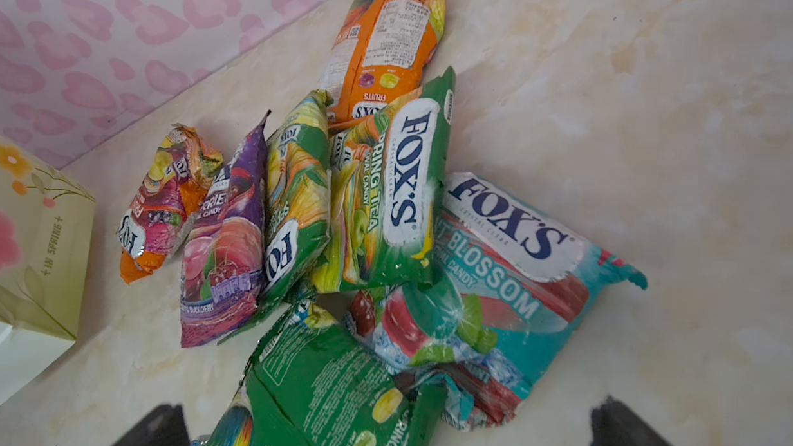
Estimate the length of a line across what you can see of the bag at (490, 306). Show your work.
Physical size: about 10.1 cm
Edges: (435, 380), (555, 221)
Size in the image = sqrt((555 - 435)^2 + (380 - 221)^2) = 199 px
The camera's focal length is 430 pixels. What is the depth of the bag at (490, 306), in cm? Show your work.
Distance from the camera = focal length * physical size / size in the image = 430 * 10.1 / 199 = 21.8 cm
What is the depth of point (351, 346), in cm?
25.3
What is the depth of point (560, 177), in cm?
27.1
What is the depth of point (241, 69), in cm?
54.4
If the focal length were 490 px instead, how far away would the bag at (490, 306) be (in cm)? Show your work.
Distance from the camera = focal length * physical size / size in the image = 490 * 10.1 / 199 = 24.9 cm
